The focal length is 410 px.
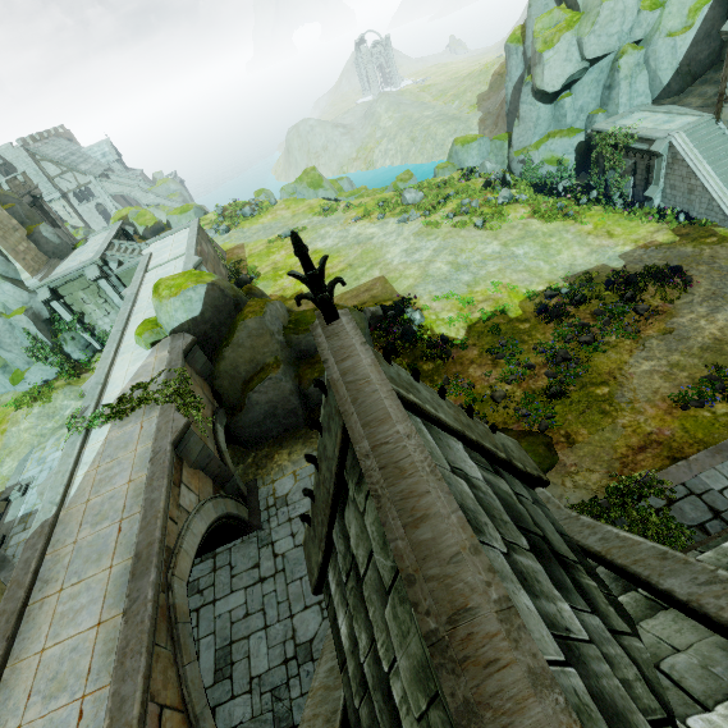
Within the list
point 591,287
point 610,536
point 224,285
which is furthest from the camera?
point 591,287

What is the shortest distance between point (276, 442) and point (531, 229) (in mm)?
19213

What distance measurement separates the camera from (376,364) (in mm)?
3388

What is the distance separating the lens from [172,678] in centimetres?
824

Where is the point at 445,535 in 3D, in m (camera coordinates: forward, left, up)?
(2.06, -0.41, -0.86)

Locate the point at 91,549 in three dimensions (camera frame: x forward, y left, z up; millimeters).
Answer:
(10315, 6913, -4703)

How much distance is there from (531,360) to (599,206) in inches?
546

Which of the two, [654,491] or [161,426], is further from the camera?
[161,426]

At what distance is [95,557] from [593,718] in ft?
38.1

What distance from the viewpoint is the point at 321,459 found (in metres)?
4.63

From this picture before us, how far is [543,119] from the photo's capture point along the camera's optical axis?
28423 millimetres

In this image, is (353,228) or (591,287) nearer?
(591,287)

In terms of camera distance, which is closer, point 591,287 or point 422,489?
point 422,489

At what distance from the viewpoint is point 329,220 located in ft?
117

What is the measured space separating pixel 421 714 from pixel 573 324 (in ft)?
63.1

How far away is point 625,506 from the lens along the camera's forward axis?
11566mm

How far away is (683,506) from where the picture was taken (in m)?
11.1

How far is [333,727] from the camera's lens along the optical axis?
431cm

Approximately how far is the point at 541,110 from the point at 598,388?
22.0m

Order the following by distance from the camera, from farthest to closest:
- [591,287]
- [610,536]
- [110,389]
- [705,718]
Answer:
[591,287], [110,389], [610,536], [705,718]

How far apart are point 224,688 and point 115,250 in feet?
91.0

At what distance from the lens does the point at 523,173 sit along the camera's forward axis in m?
30.0

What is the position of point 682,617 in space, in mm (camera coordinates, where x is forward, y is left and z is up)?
(3846, -2963, -2356)
